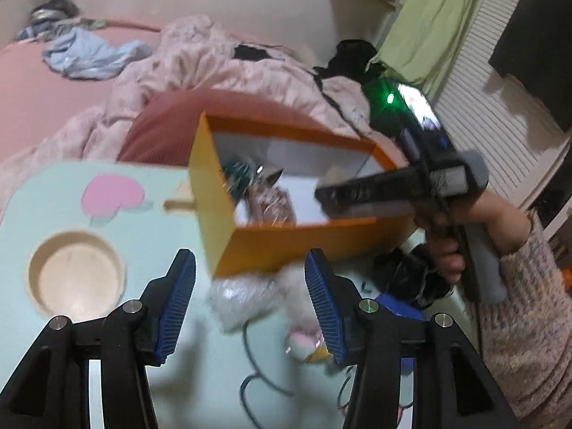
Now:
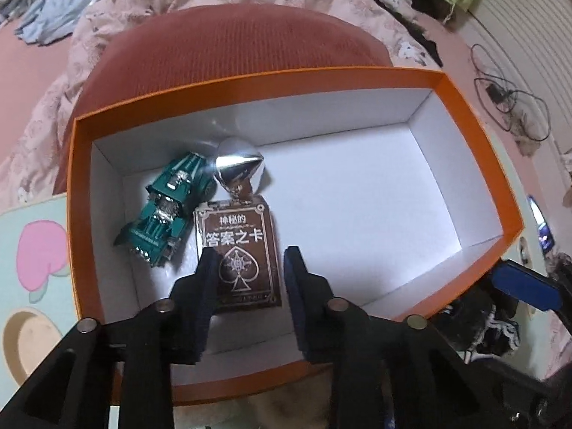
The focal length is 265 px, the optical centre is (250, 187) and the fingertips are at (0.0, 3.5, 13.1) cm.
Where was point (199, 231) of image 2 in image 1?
[251, 196]
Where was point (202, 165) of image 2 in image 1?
[247, 169]
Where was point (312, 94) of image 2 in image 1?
[313, 147]
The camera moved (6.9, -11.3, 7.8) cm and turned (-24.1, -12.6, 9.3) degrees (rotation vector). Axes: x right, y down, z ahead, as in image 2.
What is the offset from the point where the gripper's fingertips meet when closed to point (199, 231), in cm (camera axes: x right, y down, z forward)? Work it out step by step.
Same point in image 1: (251, 196)
Lens distortion: small
Corrected for the turn = (251, 196) rotated by (24.1, 12.6, -9.3) degrees = (305, 72)
Disparity in y = 72 - 231 = -159 px
Pixels from centre = 72 - 187 = -115 px
Depth = (focal length × move down - pixels from centre × move ahead) / disparity = (265 × (-11.3) - (-115) × 7.8) / (-159) = (-2994.5 - (-897)) / (-159) = -2097.5 / (-159) = 13.2 cm
Right of the camera = (x - centre x) × depth / focal length = (199 - 250) × 13.2 / 265 = -2.5 cm
Down from the camera = (y - centre y) × depth / focal length = (231 - 187) × 13.2 / 265 = 2.2 cm
From the fingertips = (right, down, depth) - fingertips = (-2.5, 2.2, 13.2) - (0.0, 3.5, 13.1) = (-2.5, -1.3, 0.1) cm
Between the fingers? maybe
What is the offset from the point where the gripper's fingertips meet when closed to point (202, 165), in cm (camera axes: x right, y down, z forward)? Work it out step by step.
Same point in image 1: (247, 169)
Lens distortion: small
Corrected for the turn = (247, 169) rotated by (24.1, 12.6, -9.3) degrees = (297, 40)
Disparity in y = 40 - 165 = -125 px
Pixels from centre = 40 - 187 = -147 px
Depth = (focal length × move down - pixels from centre × move ahead) / disparity = (265 × (-11.3) - (-147) × 7.8) / (-125) = (-2994.5 - (-1146.6)) / (-125) = -1847.9 / (-125) = 14.8 cm
Right of the camera = (x - centre x) × depth / focal length = (202 - 250) × 14.8 / 265 = -2.7 cm
Down from the camera = (y - centre y) × depth / focal length = (165 - 187) × 14.8 / 265 = -1.2 cm
From the fingertips = (right, down, depth) - fingertips = (-2.7, -1.2, 14.8) - (0.0, 3.5, 13.1) = (-2.7, -4.7, 1.7) cm
Between the fingers? no
